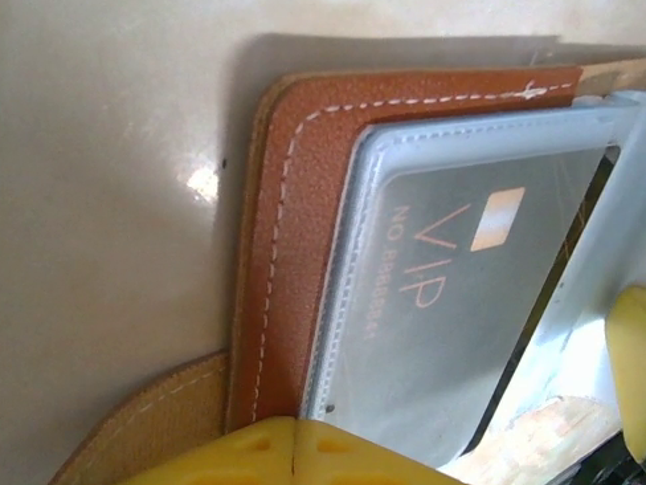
7 inches: is the spot at pixel (622, 137) farther than that from the camera?
Answer:
no
3 inches: is the spot at pixel (97, 288) farther than that from the camera?
Answer:
no
1.4 inches: is the spot at pixel (289, 225) farther than that from the camera?
Answer:
yes
